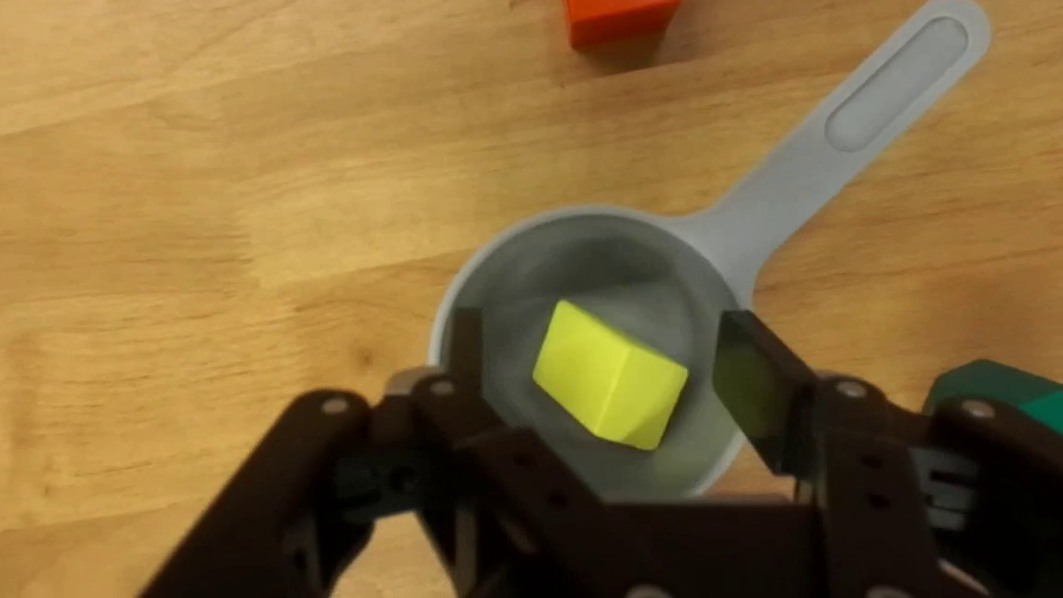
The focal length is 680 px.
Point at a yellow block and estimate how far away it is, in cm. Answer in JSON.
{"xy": [610, 381], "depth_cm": 18.0}
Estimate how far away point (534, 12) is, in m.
0.230
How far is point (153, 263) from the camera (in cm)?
25.6
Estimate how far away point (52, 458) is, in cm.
26.8
